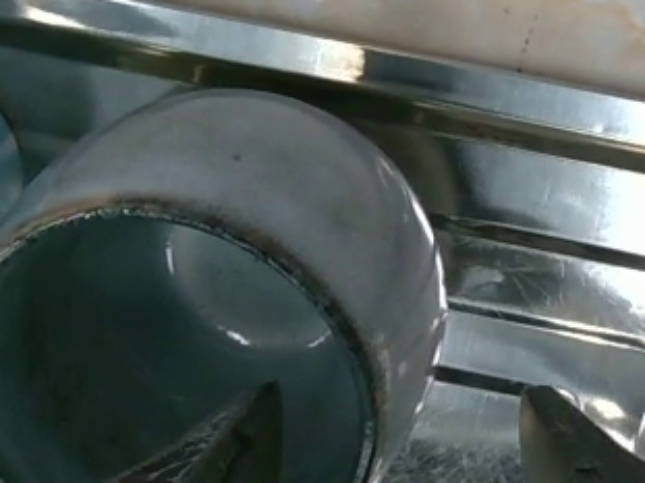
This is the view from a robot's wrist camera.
(1) Which has more distance from the camera: point (316, 220) or point (432, 455)? Tell me briefly.
Solution: That's point (432, 455).
(2) Which has more distance from the camera: point (57, 289) or point (119, 61)? Tell me briefly.
Solution: That's point (119, 61).
(3) Guess how far point (596, 216) is from the lens. Tell me briefly.
Solution: Somewhere near 20.9 centimetres.
(4) how far is point (119, 61) from point (57, 289) in real life
Tell me briefly.
Solution: That's roughly 6.7 centimetres.
(5) Quick one: depth of point (567, 154)? Tell me briefly.
Solution: It's roughly 20.6 centimetres from the lens.
